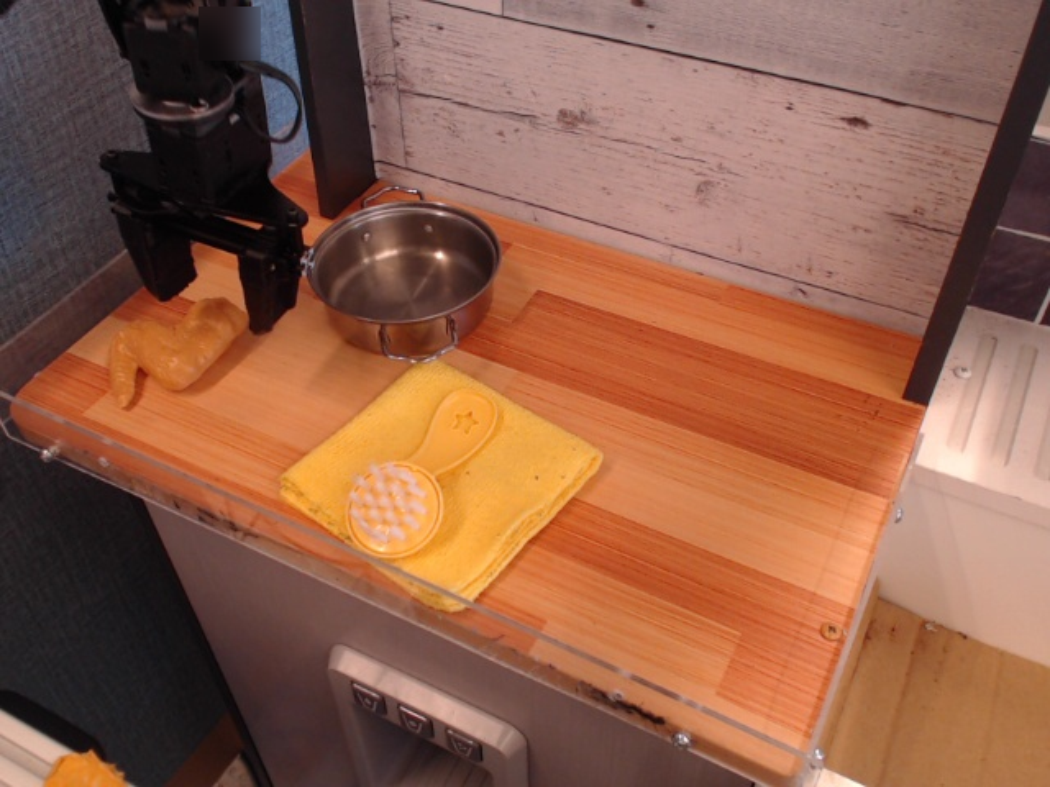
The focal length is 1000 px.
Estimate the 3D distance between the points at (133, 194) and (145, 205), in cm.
0.7
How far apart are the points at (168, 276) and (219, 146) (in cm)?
9.1
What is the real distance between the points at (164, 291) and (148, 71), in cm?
12.4
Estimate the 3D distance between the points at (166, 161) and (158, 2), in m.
0.06
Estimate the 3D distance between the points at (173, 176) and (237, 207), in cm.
2.8
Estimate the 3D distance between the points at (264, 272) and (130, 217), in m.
0.07
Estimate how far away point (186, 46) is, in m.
0.37
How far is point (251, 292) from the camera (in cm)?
44.3
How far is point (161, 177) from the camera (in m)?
0.42
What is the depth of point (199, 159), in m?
0.41
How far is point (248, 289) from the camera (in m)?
0.44
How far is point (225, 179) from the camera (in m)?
0.42
